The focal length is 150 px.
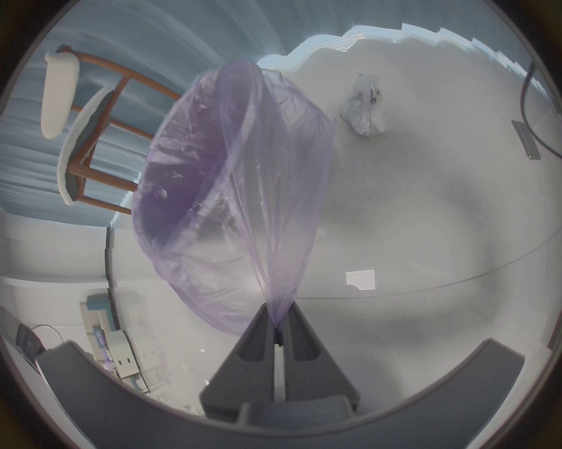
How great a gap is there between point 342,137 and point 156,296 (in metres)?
1.042

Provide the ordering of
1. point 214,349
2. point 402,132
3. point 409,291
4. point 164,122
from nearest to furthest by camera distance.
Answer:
point 164,122, point 409,291, point 402,132, point 214,349

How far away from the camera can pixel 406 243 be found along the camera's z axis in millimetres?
221

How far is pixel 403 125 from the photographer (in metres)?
0.231

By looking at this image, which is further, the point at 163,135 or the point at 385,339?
the point at 385,339

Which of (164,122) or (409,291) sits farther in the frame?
(409,291)

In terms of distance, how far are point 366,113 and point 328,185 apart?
0.163 m

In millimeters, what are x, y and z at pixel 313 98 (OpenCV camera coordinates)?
(89, -346, 335)

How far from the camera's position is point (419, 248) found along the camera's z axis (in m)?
0.208

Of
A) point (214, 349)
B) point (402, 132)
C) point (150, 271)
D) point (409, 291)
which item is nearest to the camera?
point (409, 291)

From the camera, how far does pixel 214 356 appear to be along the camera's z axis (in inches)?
15.46

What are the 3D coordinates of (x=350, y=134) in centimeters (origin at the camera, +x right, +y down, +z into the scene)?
(15.3, -19.7, 28.4)

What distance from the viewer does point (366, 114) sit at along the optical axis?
0.733 ft

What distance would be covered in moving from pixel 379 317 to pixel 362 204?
0.215 meters

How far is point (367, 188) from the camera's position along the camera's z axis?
263 millimetres

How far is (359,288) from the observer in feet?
0.815

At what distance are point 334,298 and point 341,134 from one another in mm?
347

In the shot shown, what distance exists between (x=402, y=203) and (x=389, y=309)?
0.193 m

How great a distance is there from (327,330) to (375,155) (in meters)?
0.363

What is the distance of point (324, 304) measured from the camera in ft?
0.893

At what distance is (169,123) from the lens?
169 millimetres

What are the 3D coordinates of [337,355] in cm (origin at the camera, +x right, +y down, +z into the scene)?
(11.7, 26.9, 24.0)

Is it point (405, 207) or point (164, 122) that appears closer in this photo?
point (164, 122)
